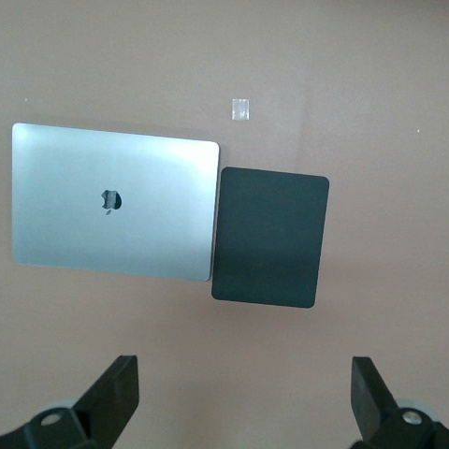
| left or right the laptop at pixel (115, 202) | Left |
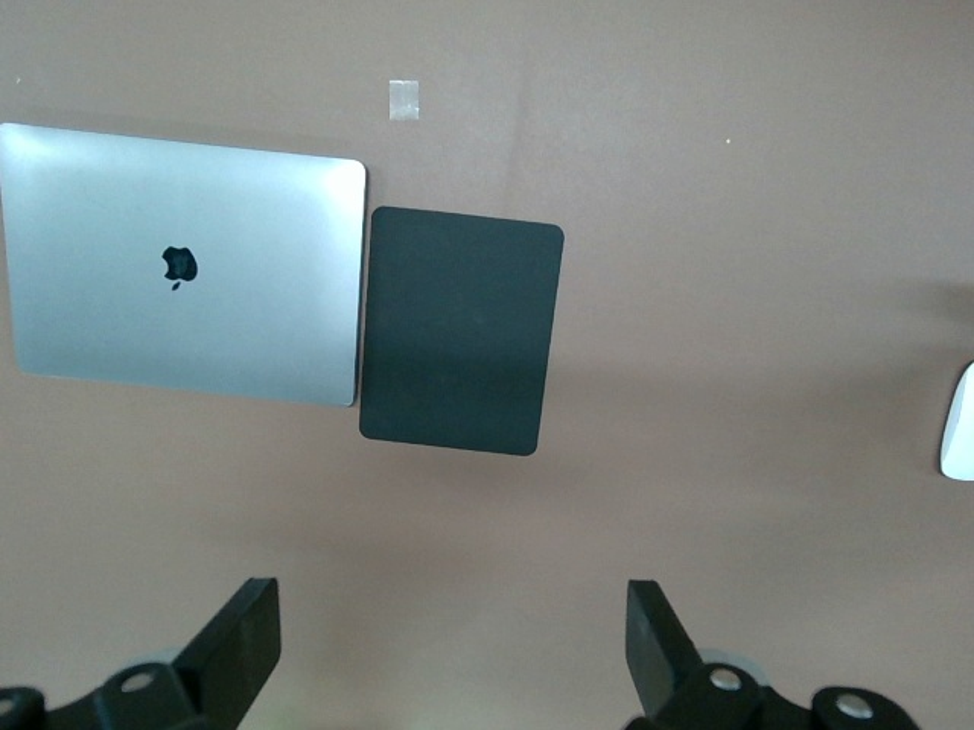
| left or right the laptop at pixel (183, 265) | Left |
